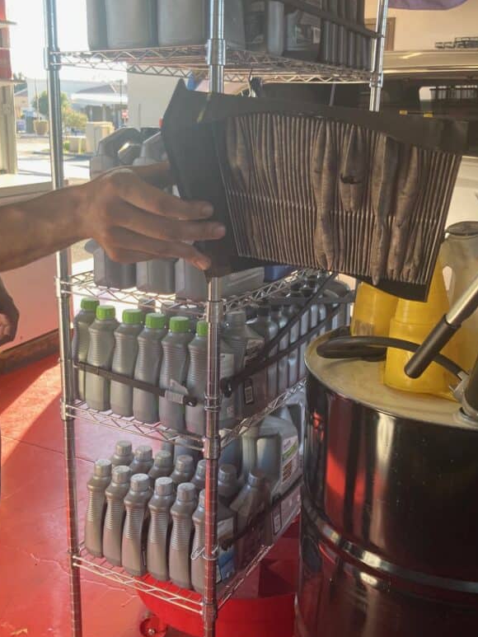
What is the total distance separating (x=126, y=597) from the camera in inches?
82.2

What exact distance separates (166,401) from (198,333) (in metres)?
0.19

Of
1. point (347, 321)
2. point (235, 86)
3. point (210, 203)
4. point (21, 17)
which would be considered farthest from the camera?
point (235, 86)

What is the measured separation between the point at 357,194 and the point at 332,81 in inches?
51.1

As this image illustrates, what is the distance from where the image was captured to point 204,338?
1602 millimetres

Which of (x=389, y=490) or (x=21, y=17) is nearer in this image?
(x=389, y=490)

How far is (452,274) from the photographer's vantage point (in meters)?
1.24

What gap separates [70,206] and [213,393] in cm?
75

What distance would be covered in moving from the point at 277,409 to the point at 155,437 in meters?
0.50

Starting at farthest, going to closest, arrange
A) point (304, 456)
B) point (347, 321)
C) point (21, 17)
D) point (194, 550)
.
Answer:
point (21, 17)
point (347, 321)
point (194, 550)
point (304, 456)

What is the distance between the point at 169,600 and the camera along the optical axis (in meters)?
1.69

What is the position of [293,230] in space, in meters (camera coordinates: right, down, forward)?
(0.09, -0.15, 1.07)

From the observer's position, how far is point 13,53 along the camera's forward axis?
4.00 m

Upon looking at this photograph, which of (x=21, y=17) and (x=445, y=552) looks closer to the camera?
(x=445, y=552)

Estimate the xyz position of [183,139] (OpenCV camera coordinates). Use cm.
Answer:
(-9, -27, 98)

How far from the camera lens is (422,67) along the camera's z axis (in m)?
3.88

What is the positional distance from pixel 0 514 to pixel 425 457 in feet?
6.54

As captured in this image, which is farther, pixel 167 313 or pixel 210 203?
pixel 167 313

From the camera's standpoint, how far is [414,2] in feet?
17.1

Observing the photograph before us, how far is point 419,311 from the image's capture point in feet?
3.81

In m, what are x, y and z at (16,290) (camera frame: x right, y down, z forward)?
(-1.33, -0.17, 3.85)

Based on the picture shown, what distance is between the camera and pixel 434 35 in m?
5.73

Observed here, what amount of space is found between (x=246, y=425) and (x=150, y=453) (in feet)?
1.24
